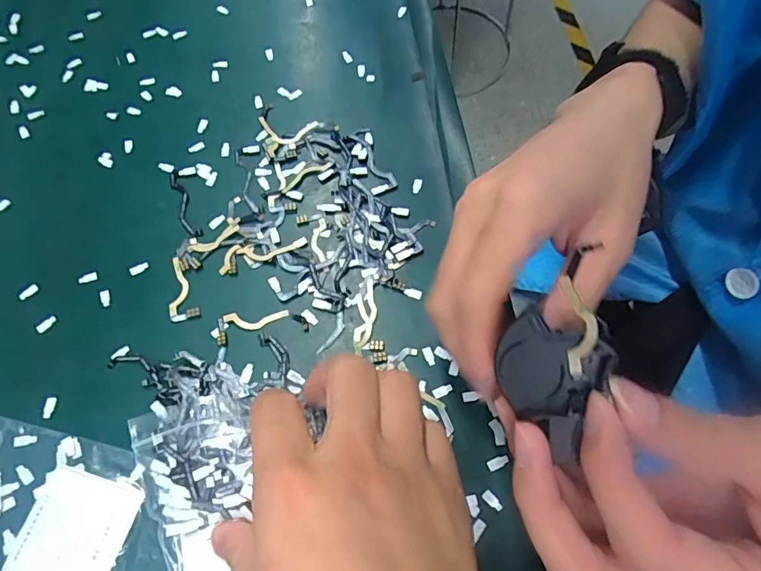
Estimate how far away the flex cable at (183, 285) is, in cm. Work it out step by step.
Opposite edges: (173, 257), (194, 315)
True span: about 3.7 cm
Apparent span = sqrt((194 - 173)^2 + (315 - 257)^2) = 62 px
Focal length: about 500 px
Distance from the camera = focal length * true span / apparent span = 500 * 3.7 / 62 = 29.8 cm
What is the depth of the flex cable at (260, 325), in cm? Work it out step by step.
Opposite edges: (215, 337), (311, 324)
True span: about 5.6 cm
Apparent span = sqrt((311 - 215)^2 + (337 - 324)^2) = 97 px
Distance from the camera = focal length * true span / apparent span = 500 * 5.6 / 97 = 28.9 cm
